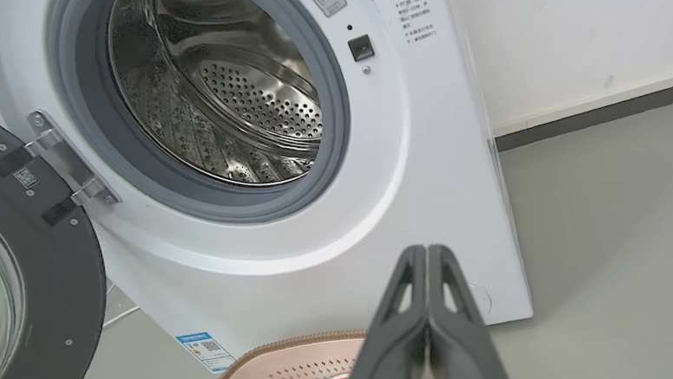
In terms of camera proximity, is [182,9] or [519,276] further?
[182,9]

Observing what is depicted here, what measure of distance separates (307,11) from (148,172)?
1.046ft

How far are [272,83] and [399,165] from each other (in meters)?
0.483

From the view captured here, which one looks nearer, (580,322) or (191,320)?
(580,322)

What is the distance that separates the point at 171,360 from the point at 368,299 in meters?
0.583

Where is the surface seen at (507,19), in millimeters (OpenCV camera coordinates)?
(374, -378, 932)

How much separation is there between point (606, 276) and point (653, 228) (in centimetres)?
14.0

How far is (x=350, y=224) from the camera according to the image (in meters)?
0.585

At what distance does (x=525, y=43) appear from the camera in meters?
0.948

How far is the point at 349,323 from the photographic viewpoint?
683mm

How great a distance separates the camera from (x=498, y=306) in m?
0.607

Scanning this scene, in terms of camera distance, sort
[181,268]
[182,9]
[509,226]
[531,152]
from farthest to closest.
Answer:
[531,152] → [182,9] → [181,268] → [509,226]

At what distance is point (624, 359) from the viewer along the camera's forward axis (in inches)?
20.27

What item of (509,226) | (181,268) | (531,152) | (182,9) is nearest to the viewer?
(509,226)

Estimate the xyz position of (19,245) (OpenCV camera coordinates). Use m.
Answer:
(-0.362, 0.067, 0.555)

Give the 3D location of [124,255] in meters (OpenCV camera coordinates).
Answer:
(-0.306, 0.100, 0.685)

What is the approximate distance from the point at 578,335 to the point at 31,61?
0.791 m

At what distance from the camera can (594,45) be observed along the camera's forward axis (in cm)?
91.0

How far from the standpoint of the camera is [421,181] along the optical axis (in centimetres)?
51.0

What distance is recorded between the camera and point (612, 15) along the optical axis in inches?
34.33

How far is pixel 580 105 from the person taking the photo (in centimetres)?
97.8

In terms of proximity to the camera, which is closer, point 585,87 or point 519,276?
point 519,276

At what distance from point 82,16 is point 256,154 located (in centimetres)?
45.9
